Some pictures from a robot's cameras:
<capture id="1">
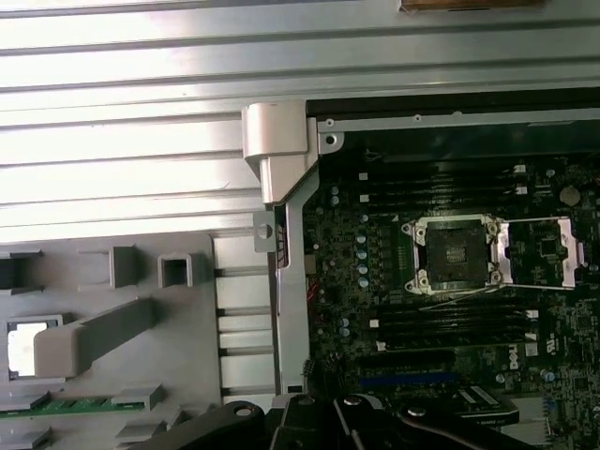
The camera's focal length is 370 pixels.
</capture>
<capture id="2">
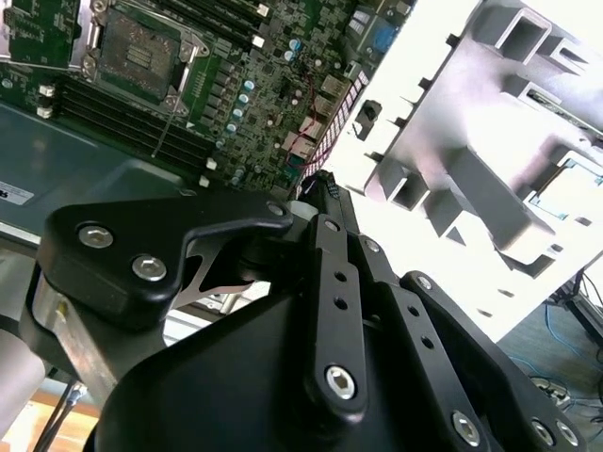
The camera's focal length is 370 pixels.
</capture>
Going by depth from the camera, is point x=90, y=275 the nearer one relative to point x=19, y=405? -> Yes
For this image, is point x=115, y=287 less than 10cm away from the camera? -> Yes
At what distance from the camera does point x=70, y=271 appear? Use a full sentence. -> The depth at point x=70, y=271 is 7.1cm.
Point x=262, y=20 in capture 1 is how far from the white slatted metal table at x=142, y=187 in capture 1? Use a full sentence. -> Measured in 3D, the distance from the white slatted metal table at x=142, y=187 in capture 1 to point x=262, y=20 in capture 1 is 21.3cm.
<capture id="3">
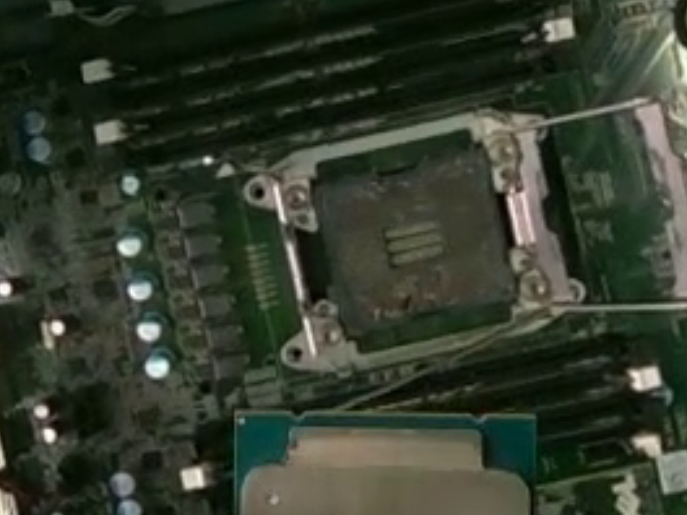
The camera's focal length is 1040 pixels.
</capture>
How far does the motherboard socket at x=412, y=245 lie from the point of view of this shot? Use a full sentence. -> The distance between the lens and the motherboard socket at x=412, y=245 is 34.6cm.
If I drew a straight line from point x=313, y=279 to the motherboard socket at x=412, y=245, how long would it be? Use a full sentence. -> The straight-line distance between point x=313, y=279 and the motherboard socket at x=412, y=245 is 3.5cm.
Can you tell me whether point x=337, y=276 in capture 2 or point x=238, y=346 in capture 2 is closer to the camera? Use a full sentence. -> Of the two, point x=337, y=276 in capture 2 and point x=238, y=346 in capture 2, the one nearest the camera is point x=238, y=346 in capture 2.
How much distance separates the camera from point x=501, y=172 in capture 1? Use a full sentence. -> The range from the camera to point x=501, y=172 in capture 1 is 35.6cm.
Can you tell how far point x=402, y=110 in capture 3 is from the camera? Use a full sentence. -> Point x=402, y=110 in capture 3 appears at a camera distance of 34.3cm.
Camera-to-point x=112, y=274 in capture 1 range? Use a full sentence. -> From the lens, point x=112, y=274 in capture 1 is about 33.0cm away.
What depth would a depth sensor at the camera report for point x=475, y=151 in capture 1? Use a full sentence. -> Judging by eye, point x=475, y=151 in capture 1 is 33.4cm from the camera.
